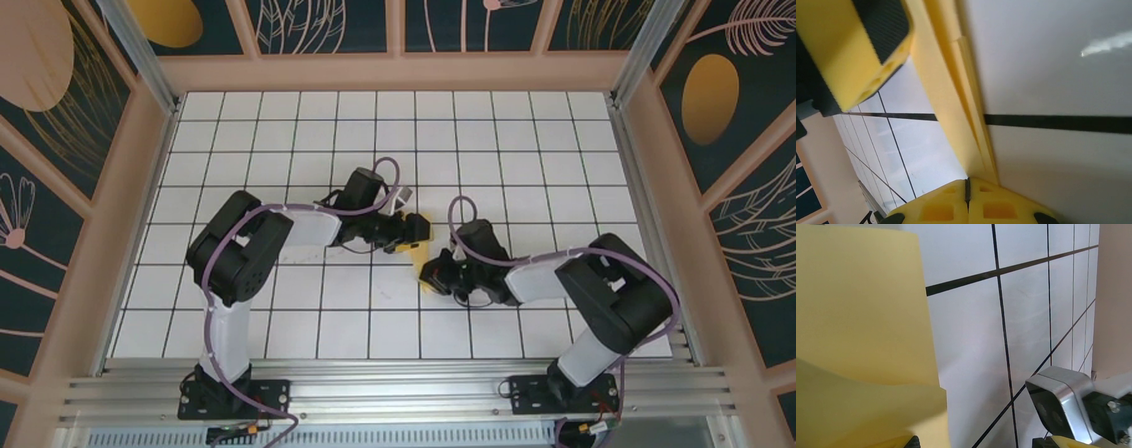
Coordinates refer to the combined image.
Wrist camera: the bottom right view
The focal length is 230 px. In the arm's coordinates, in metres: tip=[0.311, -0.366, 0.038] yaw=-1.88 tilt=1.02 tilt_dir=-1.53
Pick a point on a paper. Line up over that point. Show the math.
Paper: pixel (859, 338)
Where the gripper would land: (931, 428)
Offset right in the image ~ -0.031 m
Offset up in the image ~ 0.046 m
Image right, in the arm's axes = (cos(yaw), sin(yaw)) = (cos(-1.88), sin(-1.88)) = (-0.304, -0.953)
Image up, in the arm's axes = (-sin(yaw), cos(yaw)) = (0.953, -0.304)
Move = offset right * image right + offset up * image up = -0.031 * (-0.304, -0.953) + 0.046 * (0.953, -0.304) = (0.053, 0.016) m
New position = tip + move = (0.311, -0.366) + (0.053, 0.016) = (0.364, -0.350) m
Distance to move = sqrt(0.053**2 + 0.016**2) = 0.055 m
Lined up before the move (within 0.02 m)? 0.055 >= 0.02, so no
